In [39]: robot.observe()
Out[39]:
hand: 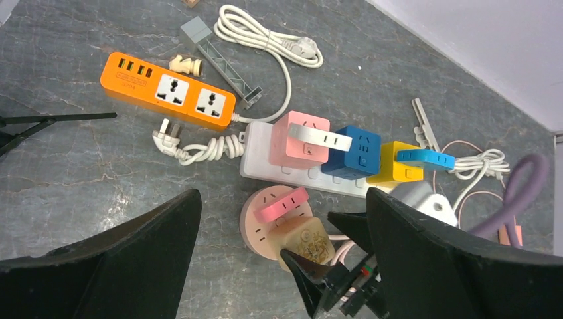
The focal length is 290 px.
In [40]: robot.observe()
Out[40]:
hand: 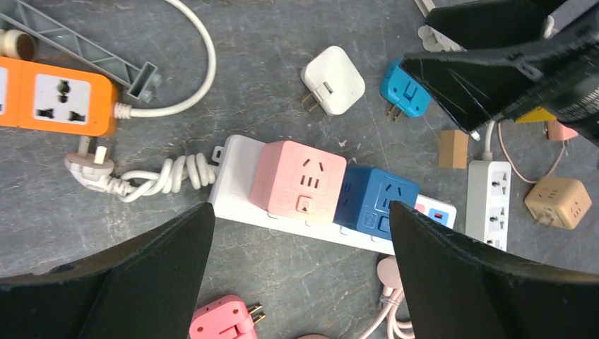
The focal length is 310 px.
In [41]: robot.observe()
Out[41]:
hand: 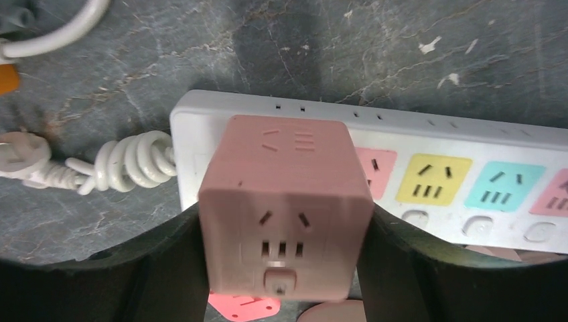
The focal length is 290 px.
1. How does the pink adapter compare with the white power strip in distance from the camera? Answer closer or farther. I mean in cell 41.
closer
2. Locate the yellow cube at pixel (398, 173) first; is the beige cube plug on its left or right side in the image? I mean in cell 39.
left
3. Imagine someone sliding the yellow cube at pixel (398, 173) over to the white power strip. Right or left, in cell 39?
left
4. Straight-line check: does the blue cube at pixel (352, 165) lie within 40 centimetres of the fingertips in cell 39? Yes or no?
yes
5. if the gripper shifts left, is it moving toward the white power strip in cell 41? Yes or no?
no
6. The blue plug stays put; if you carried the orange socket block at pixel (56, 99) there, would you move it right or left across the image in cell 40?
right
